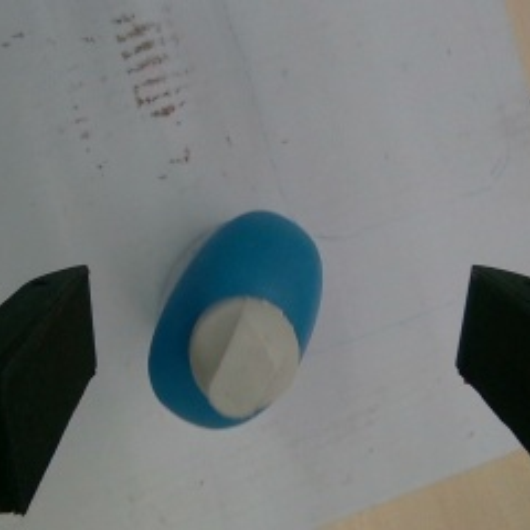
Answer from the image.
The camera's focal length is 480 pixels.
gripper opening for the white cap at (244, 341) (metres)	0.03
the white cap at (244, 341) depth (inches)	5
